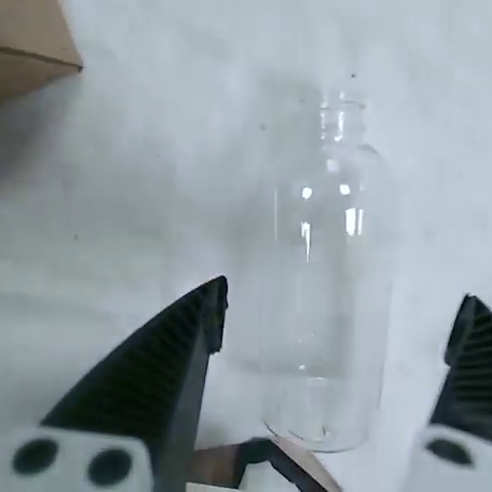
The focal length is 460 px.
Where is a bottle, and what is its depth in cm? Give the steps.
Pixel: (325, 304)
Edge pixels: (311, 449), (342, 92)
Apparent size = √((342 − 311)² + (449 − 92)²) = 358 px
True size ≈ 14.0 cm
Depth = focal length × true size ÷ apparent size = 460 × 14.0 ÷ 358 = 18.0 cm
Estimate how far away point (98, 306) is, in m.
0.178
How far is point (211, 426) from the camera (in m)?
0.189
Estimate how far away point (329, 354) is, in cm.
18.1
